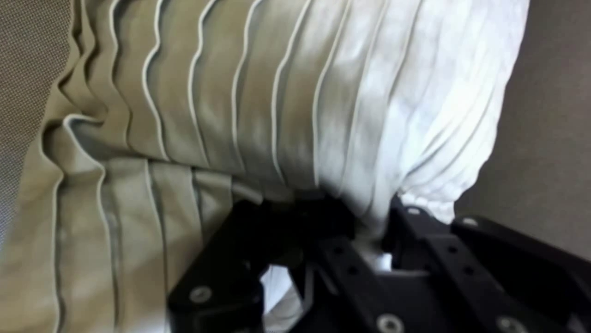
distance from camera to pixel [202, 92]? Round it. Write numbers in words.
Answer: twelve centimetres
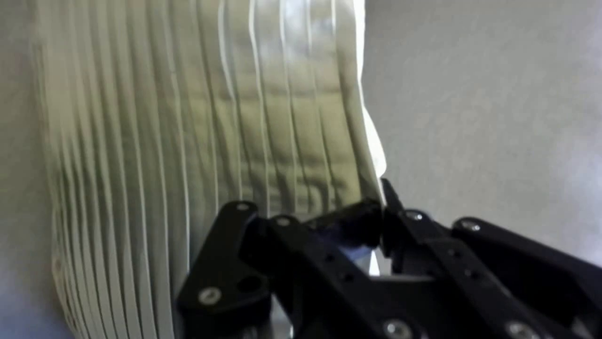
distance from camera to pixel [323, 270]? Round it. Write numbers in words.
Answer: nine centimetres
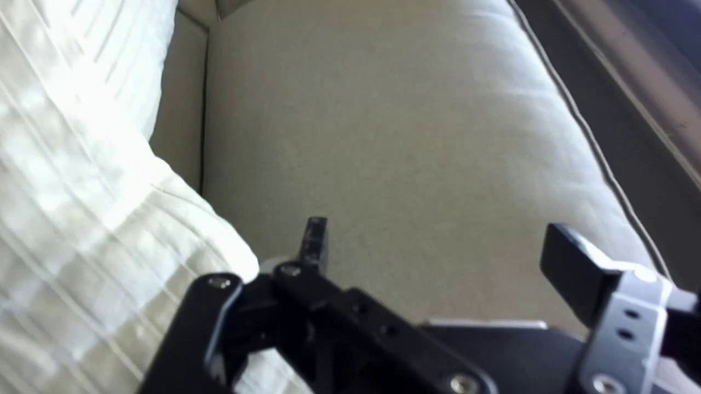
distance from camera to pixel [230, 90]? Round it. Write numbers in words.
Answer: fifty-three centimetres
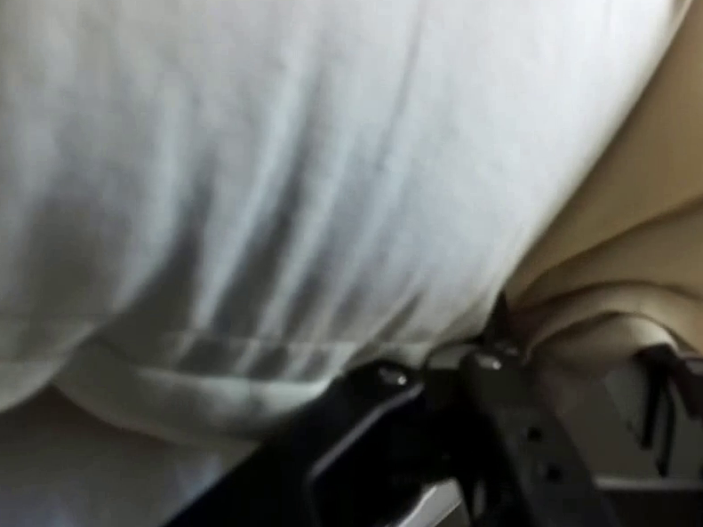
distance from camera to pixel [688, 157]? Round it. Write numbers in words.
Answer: fourteen centimetres
